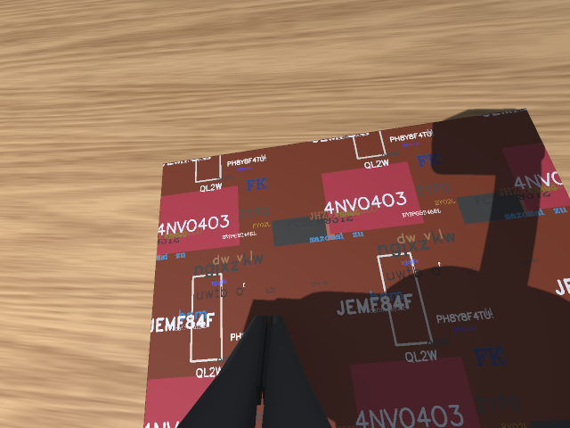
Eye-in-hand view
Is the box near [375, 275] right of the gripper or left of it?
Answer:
right
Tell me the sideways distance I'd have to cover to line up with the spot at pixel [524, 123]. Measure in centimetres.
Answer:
right: 11.6 cm
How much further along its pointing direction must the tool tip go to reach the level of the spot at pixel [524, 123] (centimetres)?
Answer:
around 4.9 cm
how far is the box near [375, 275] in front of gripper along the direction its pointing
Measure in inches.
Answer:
around 0.6 in
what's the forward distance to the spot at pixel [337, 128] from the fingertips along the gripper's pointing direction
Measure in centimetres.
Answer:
around 11.7 cm
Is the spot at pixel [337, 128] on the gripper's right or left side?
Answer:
right
